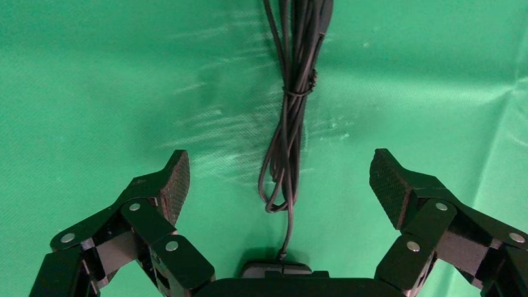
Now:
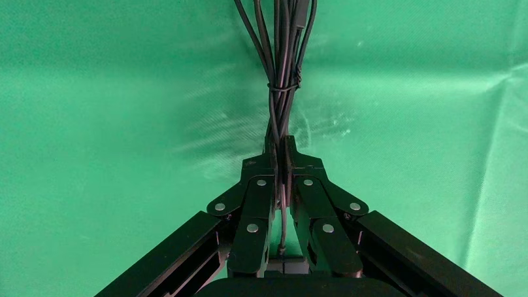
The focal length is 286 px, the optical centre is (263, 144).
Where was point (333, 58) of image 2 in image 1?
[337, 58]
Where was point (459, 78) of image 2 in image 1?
[463, 87]
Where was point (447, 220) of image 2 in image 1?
hidden
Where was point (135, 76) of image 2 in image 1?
[124, 64]
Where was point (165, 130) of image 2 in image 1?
[154, 124]
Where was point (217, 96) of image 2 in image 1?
[213, 91]
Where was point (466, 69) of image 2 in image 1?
[471, 78]
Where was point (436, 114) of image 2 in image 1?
[437, 122]
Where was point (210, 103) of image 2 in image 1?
[205, 97]
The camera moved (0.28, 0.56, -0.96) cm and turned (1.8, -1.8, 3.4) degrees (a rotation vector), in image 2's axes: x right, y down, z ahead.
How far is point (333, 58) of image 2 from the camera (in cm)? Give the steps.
Same point in image 1: (337, 58)
Lens distortion: small
Without the rotation = (337, 58) rotated by (-1.8, 1.8, -3.4) degrees = (341, 63)
Shift in x = 341 - 333 = 8 px, too small to triangulate
Depth ~ 18.8 cm
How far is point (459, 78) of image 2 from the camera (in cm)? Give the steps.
Same point in image 1: (463, 87)
Lens distortion: small
Without the rotation = (463, 87) rotated by (-1.8, 1.8, -3.4) degrees = (472, 83)
Shift in x = 472 - 459 = 13 px
Pixels from centre = 472 - 263 = 209 px
Depth = (focal length * move right - pixels from centre * move ahead) / shift = (286 * 0.28 - 209 * (-0.96)) / 13 = (80.08 - (-200.64)) / 13 = 280.72 / 13 = 21.6 cm
